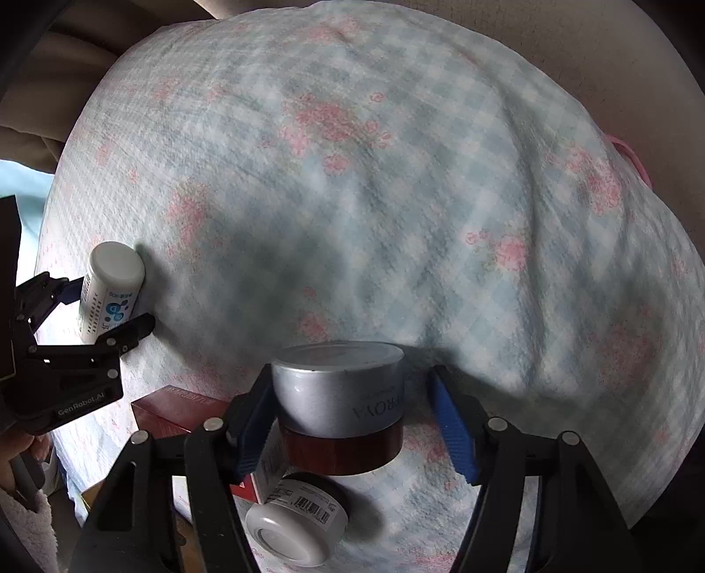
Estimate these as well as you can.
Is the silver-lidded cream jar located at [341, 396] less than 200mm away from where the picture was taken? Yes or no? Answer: yes
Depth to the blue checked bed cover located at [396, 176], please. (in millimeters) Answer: 109mm or so.
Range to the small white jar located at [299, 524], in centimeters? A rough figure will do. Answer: Maybe 10cm.
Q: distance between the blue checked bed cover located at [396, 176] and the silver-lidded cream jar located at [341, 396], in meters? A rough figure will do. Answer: Roughly 0.09m.
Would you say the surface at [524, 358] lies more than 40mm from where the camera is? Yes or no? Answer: yes
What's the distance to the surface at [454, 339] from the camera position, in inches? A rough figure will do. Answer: 4in or so.
